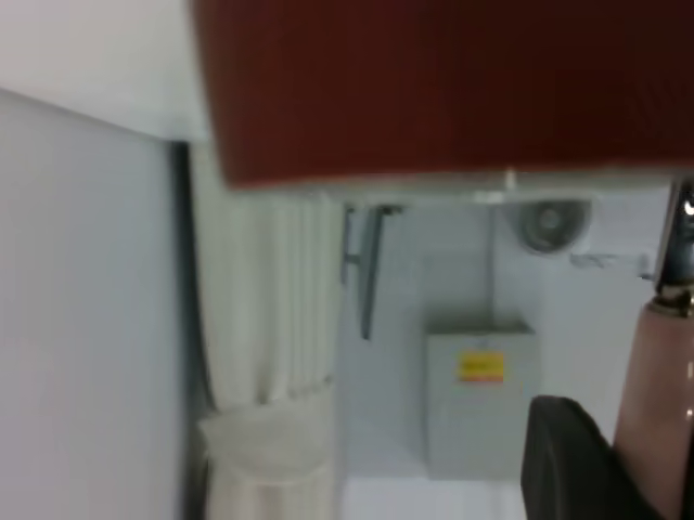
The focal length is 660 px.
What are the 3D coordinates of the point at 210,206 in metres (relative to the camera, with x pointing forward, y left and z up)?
(0.751, 0.148, 0.068)

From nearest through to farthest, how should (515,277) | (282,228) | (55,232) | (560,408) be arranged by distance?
(560,408) < (55,232) < (282,228) < (515,277)

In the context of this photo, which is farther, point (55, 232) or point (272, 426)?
point (272, 426)

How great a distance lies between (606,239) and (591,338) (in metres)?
0.530

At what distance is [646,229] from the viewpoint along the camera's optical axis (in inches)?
99.93

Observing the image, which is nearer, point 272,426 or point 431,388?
point 272,426

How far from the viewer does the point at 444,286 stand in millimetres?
2937

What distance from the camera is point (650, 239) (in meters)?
2.542

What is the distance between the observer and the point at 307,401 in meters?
0.817

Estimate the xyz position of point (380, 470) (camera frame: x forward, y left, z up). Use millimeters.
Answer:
(3055, -179, -948)

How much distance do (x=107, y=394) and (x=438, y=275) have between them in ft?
7.894

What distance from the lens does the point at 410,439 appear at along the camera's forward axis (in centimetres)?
301.9

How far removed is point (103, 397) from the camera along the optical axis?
2.008 feet

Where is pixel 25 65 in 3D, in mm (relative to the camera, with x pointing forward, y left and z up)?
(408, 194, 123)

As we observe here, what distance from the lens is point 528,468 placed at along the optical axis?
0.126 metres

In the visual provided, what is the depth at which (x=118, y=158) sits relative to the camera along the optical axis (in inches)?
25.00

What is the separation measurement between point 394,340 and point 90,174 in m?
2.483

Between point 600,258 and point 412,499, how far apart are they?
1.372 m

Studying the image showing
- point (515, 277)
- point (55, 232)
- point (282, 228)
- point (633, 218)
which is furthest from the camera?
point (515, 277)

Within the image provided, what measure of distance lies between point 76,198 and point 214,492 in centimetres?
41.5

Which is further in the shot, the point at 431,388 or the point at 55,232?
the point at 431,388

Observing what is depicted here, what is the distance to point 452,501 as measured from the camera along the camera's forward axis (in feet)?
9.919

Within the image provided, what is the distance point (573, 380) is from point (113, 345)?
261.9 cm
